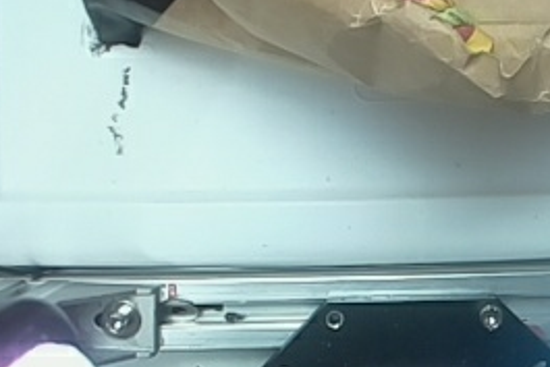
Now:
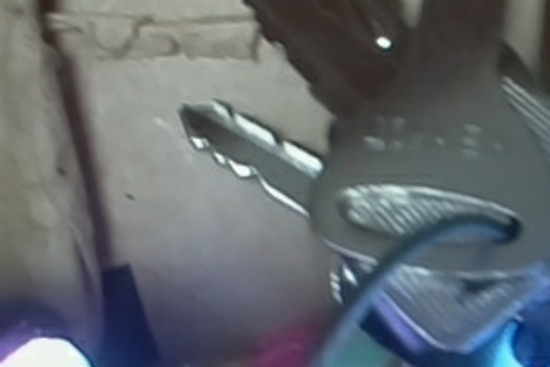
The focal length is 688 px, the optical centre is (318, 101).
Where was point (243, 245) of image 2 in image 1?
out of view
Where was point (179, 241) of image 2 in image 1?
out of view
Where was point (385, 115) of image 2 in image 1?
out of view
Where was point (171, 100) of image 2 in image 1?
out of view
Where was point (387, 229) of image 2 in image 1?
out of view
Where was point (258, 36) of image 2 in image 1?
out of view
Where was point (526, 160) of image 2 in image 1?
out of view
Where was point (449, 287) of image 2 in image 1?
out of view
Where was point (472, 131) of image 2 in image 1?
out of view
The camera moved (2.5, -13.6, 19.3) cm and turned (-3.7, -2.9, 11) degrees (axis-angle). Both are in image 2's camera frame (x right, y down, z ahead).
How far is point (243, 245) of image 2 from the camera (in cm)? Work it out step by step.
In image 1: out of view, so can't triangulate
Depth ≈ 8.6 cm
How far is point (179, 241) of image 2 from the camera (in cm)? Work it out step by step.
In image 1: out of view, so can't triangulate
Depth ≈ 8.6 cm
